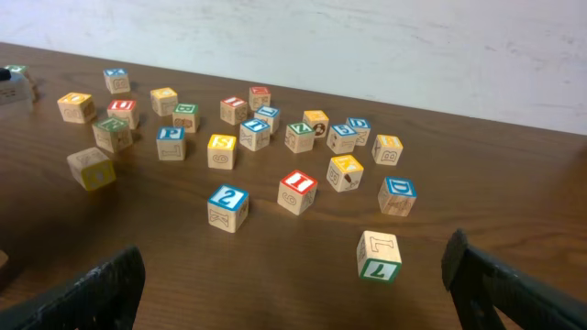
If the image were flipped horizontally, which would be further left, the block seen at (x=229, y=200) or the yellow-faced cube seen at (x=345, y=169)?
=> The yellow-faced cube
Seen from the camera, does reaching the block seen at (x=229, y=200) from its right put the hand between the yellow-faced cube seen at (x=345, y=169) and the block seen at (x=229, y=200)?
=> Yes
